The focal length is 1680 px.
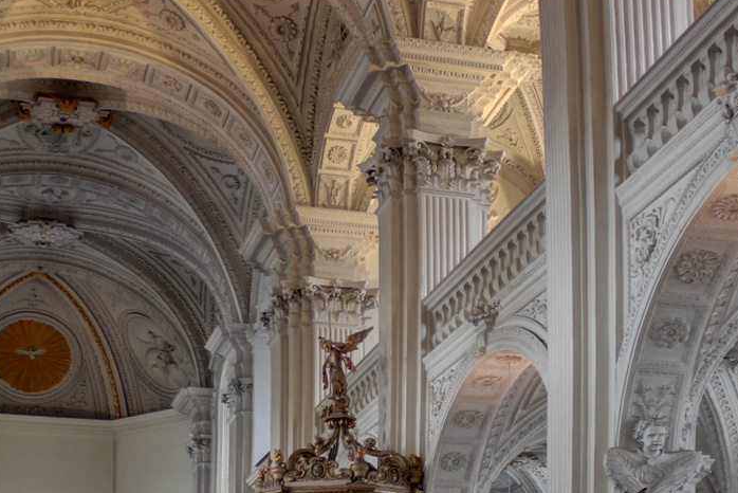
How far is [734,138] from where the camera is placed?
10625 millimetres

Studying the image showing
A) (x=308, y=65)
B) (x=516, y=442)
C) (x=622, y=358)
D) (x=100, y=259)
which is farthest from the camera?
(x=100, y=259)

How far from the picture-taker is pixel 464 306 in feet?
56.6

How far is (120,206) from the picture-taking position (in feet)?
104

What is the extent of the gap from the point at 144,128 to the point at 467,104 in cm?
1007

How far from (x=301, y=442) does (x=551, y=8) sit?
37.2 ft

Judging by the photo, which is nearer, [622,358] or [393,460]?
[622,358]

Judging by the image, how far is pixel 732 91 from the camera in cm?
1056

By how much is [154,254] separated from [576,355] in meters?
22.8

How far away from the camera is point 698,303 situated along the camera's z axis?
39.6 feet

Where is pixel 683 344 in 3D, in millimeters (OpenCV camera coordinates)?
(2253, 705, 12266)

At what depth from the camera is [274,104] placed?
2403 centimetres

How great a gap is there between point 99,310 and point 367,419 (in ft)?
54.9

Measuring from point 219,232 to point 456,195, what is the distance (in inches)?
409

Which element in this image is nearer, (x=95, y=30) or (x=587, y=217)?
(x=587, y=217)

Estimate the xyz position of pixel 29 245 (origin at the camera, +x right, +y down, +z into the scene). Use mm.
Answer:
(-7137, -14, 34835)

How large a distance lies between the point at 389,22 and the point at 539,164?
5866 millimetres

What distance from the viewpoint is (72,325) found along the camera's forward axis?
38126mm

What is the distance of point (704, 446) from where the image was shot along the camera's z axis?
21.6 m

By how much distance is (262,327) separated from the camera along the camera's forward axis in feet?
91.4

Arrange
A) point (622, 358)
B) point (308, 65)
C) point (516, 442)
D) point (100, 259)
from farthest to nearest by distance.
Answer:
point (100, 259) → point (308, 65) → point (516, 442) → point (622, 358)

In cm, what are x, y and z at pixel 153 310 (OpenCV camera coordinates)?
(-472, 140, 3660)

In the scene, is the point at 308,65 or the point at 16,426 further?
the point at 16,426
